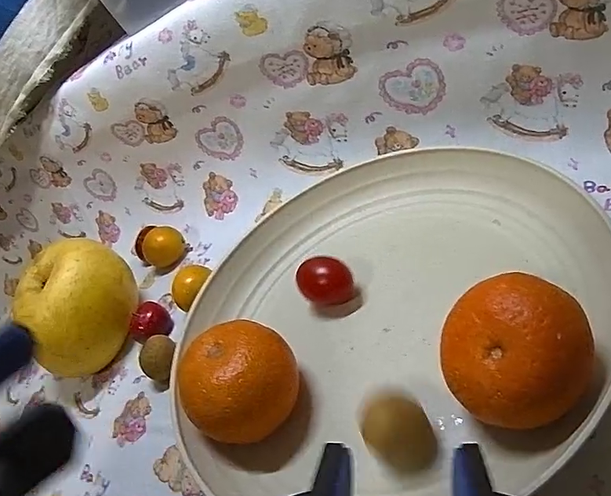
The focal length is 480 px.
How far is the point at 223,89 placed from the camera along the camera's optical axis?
28.5 cm

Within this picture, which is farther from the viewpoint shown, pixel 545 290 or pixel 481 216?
pixel 481 216

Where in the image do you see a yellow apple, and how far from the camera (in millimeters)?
(77,306), 258 millimeters

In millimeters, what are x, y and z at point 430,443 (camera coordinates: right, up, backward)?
(41, -66, -150)

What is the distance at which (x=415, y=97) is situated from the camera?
25.1 centimetres

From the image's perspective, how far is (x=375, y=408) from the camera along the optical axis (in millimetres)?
154

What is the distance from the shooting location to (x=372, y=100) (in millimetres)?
262

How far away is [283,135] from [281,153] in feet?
0.045

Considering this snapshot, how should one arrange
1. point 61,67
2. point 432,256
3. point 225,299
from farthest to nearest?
point 61,67 > point 225,299 > point 432,256

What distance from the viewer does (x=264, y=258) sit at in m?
0.260

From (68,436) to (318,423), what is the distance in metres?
0.109

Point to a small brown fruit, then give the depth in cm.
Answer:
[398,432], 14.7 cm

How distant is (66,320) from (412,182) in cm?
20.9

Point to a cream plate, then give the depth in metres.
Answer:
(425, 172), 0.241 metres

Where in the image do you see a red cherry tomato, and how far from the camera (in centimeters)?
(325, 279), 21.8 centimeters

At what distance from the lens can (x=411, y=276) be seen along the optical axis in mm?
213

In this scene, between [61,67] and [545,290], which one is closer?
[545,290]

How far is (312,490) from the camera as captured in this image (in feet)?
0.305

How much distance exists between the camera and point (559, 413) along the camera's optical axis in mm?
121

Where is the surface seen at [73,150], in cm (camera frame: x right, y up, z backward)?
(-19.0, 8.4, -35.4)

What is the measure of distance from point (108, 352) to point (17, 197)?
0.826 ft
